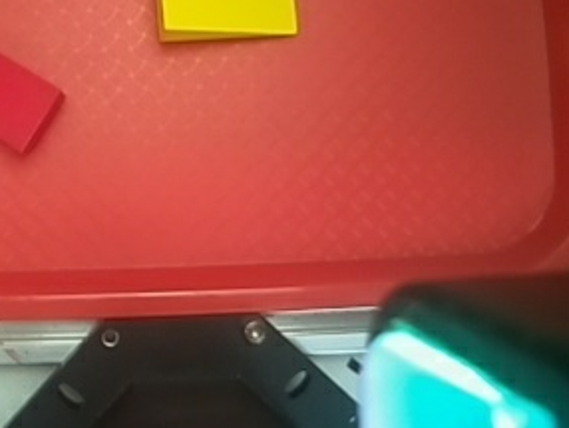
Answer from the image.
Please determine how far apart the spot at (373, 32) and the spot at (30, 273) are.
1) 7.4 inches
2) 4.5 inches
1
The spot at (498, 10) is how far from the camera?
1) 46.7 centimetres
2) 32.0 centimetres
2
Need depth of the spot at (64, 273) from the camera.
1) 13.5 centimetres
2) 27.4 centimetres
2
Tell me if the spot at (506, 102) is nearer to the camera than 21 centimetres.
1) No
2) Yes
1
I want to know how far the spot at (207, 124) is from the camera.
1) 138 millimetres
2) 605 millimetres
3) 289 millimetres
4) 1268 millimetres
3
